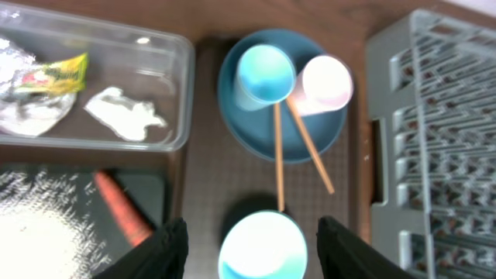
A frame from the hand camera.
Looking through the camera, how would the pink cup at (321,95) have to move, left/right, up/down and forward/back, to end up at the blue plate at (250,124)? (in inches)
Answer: left by 3.8 in, then down by 1.4 in, then forward by 1.9 in
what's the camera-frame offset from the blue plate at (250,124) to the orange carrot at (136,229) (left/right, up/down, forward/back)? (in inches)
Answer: left by 5.6 in, then down by 5.3 in, then back by 3.3 in
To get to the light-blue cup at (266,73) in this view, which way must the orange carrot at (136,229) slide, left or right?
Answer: right
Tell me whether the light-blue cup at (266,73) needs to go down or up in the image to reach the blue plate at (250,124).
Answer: down
